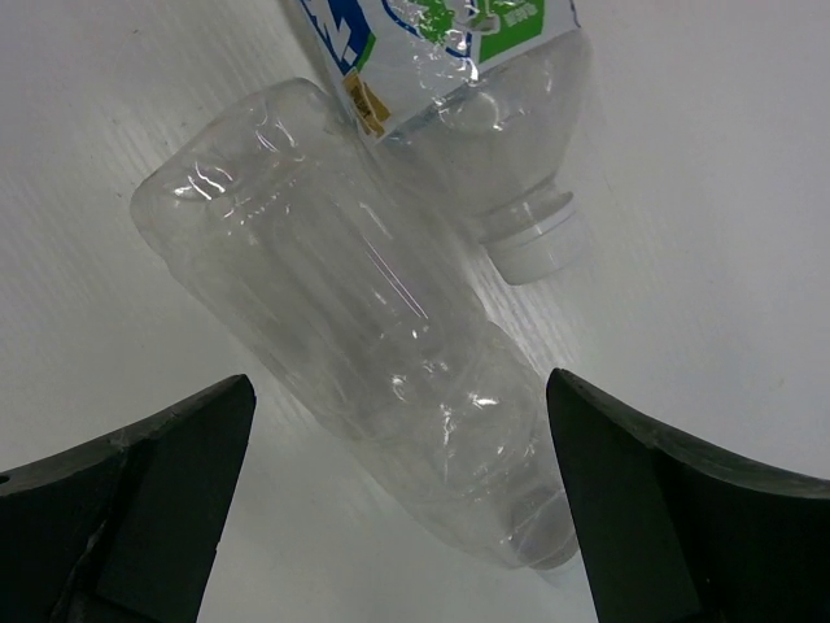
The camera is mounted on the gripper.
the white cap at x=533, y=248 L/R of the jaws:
Right.
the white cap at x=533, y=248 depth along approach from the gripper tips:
1.3 in.
